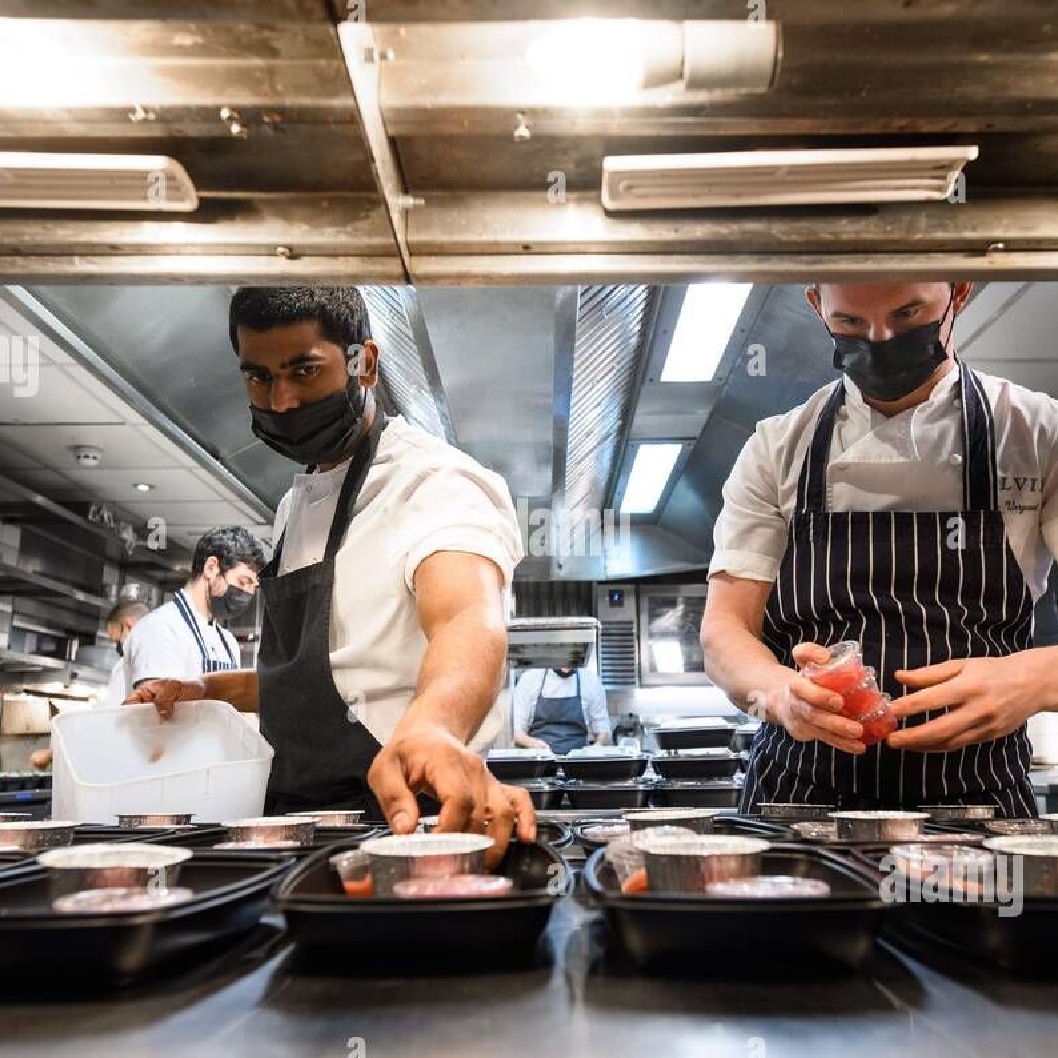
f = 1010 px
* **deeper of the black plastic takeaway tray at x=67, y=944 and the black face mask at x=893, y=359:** The black face mask
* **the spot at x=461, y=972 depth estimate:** 581 mm
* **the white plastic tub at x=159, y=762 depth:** 1291 mm
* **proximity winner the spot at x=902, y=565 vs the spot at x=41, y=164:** The spot at x=41, y=164
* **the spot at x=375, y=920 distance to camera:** 556 mm
